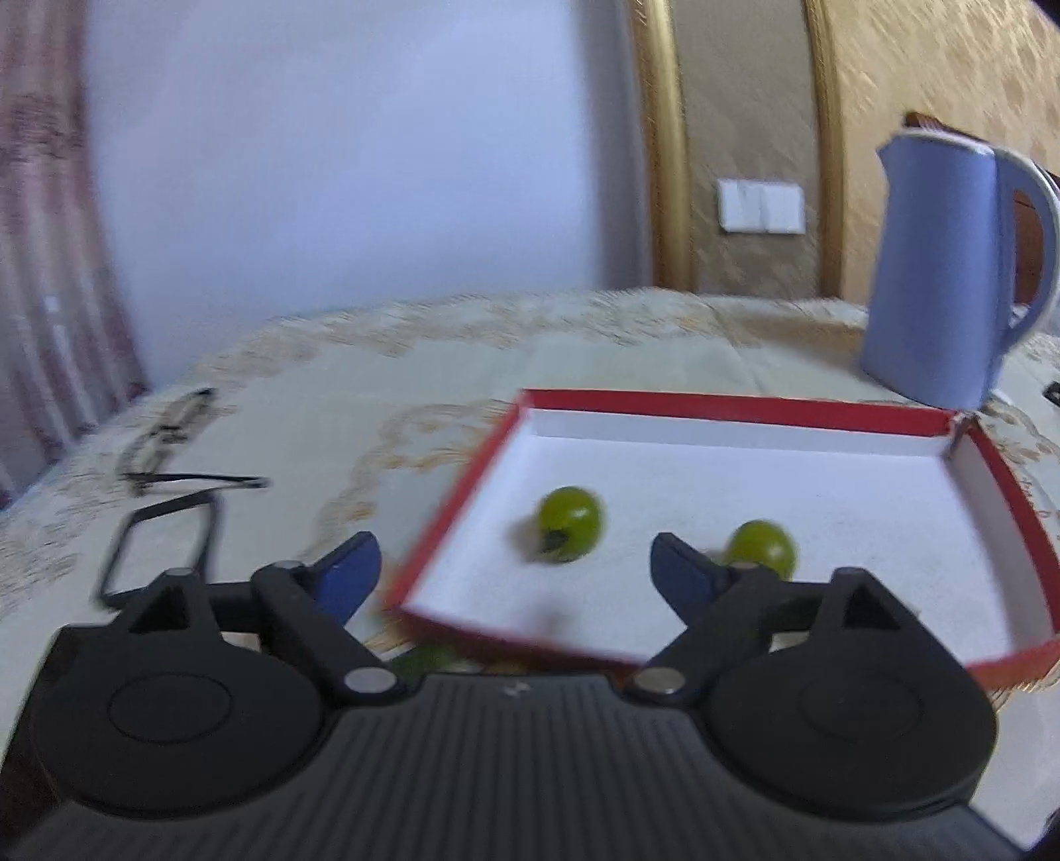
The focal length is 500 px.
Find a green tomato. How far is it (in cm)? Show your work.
Pixel: (568, 515)
Endpoints: (566, 486), (573, 559)
Span in pixels = √((573 - 566)² + (559 - 486)²) = 73 px
Physical span ≈ 3.5 cm
Distance = focal length × physical span / span in pixels = 500 × 3.5 / 73 = 24.0 cm
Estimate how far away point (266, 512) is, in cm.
29.5
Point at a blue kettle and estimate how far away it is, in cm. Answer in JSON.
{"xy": [933, 300], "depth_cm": 28.8}
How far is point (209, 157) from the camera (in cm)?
78.5
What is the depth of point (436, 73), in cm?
73.8
